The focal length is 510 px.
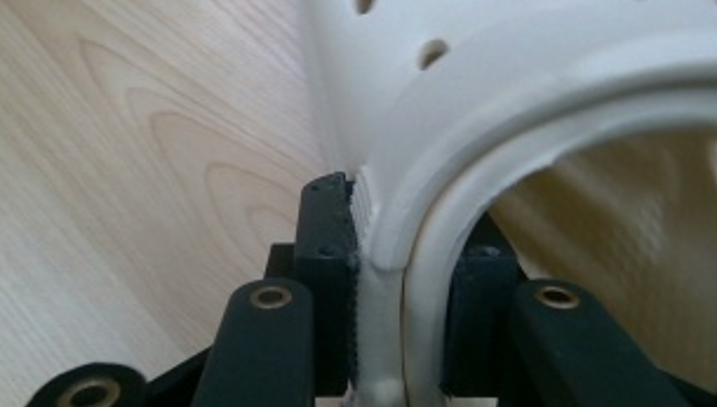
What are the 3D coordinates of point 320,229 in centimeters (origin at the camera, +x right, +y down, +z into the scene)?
(-0.6, 0.4, 8.4)

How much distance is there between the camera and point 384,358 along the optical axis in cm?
8.2

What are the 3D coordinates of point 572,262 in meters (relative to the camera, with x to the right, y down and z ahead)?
(0.060, 0.017, 0.147)

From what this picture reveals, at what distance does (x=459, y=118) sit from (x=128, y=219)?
5.41 inches

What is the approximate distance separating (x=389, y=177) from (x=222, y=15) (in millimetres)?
139

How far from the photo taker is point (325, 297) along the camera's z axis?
78 millimetres

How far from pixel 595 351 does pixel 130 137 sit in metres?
0.17

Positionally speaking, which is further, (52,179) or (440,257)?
(52,179)

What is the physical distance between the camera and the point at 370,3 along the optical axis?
113 mm

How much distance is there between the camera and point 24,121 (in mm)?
184

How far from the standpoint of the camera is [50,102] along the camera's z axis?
0.607 feet

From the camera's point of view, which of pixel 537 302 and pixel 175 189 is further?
pixel 175 189

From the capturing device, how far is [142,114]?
0.18 meters

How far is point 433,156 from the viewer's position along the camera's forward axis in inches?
2.87

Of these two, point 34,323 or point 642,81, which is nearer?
point 642,81

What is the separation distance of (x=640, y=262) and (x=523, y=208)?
0.110ft

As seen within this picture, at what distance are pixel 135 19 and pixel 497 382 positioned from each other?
18.1 centimetres

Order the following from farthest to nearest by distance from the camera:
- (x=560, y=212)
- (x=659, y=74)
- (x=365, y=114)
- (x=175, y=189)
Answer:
(x=175, y=189), (x=560, y=212), (x=365, y=114), (x=659, y=74)

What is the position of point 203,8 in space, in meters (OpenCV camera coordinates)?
(-0.059, -0.074, 0.188)

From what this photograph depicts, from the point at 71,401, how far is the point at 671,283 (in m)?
0.13

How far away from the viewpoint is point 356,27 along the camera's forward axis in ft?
0.35

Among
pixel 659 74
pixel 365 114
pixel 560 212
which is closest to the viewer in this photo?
pixel 659 74

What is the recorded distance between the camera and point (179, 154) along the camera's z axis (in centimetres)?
17.5
